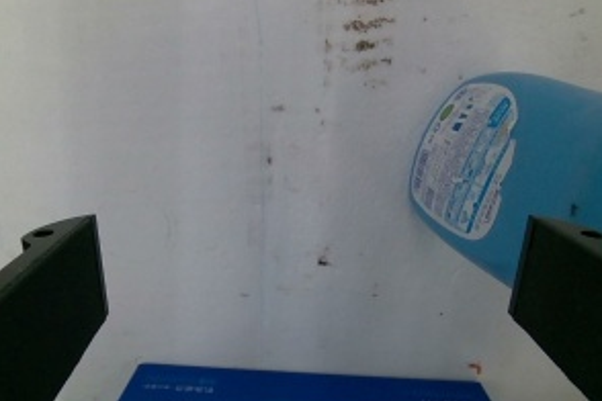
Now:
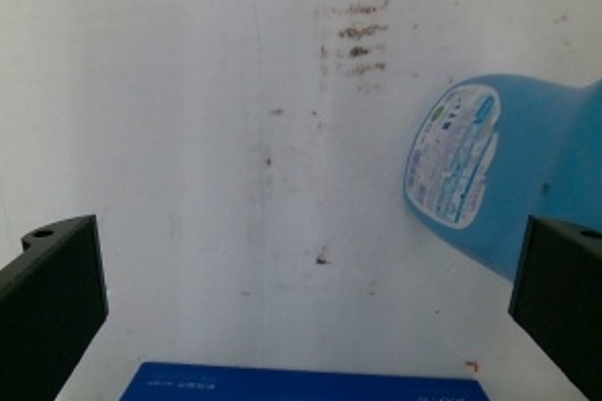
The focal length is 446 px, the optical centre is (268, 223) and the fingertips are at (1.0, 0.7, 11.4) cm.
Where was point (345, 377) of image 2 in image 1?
[346, 379]
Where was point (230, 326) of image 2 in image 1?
[229, 327]
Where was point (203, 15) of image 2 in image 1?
[201, 5]
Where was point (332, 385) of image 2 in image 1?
[333, 388]
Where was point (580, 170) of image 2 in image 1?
out of view
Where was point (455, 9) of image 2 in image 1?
[467, 1]
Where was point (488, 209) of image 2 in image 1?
[504, 223]
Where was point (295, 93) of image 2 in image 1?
[298, 88]
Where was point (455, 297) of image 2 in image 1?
[459, 300]
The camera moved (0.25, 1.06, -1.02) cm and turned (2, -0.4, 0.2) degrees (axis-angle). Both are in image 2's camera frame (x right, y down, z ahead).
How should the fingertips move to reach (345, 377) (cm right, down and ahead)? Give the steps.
Same point in image 1: (346, 379)
Lens distortion: small
Without the rotation = (346, 379) rotated by (-2, 0.4, -0.2) degrees = (351, 397)
Shift in y = 397 − 377 = 20 px
Pixels from centre = 397 − 223 = 174 px
Depth = (focal length × move down − pixels from centre × move ahead) ÷ shift = (446 × 1.06 − 174 × (-1.02)) ÷ 20 = (472.76 − (-177.48)) ÷ 20 = 650.24 ÷ 20 = 32.5 cm
Right of the camera = (x − centre x) × depth ÷ focal length = (345 − 268) × 32.5 ÷ 446 = 5.6 cm
Down from the camera = (y − centre y) × depth ÷ focal length = (377 − 223) × 32.5 ÷ 446 = 11.2 cm
Offset = (right, down, depth) − fingertips = (5.6, 11.2, 32.5) − (1.0, 0.7, 11.4) = (4.6, 10.5, 21.1) cm
Would the fingertips close on that exact spot? no
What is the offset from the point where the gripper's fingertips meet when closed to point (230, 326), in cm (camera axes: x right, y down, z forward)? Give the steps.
Same point in image 1: (229, 327)
Lens distortion: small
Without the rotation = (229, 327) rotated by (-2, 0.4, -0.2) degrees = (232, 344)
Shift in y = 344 − 326 = 18 px
Pixels from centre = 344 − 223 = 121 px
Depth = (focal length × move down − pixels from centre × move ahead) ÷ shift = (446 × 1.06 − 121 × (-1.02)) ÷ 18 = (472.76 − (-123.42)) ÷ 18 = 596.18 ÷ 18 = 33.1 cm
Right of the camera = (x − centre x) × depth ÷ focal length = (230 − 268) × 33.1 ÷ 446 = -2.8 cm
Down from the camera = (y − centre y) × depth ÷ focal length = (326 − 223) × 33.1 ÷ 446 = 7.6 cm
Offset = (right, down, depth) − fingertips = (-2.8, 7.6, 33.1) − (1.0, 0.7, 11.4) = (-3.8, 6.9, 21.7) cm
Would the fingertips close on that exact spot? no
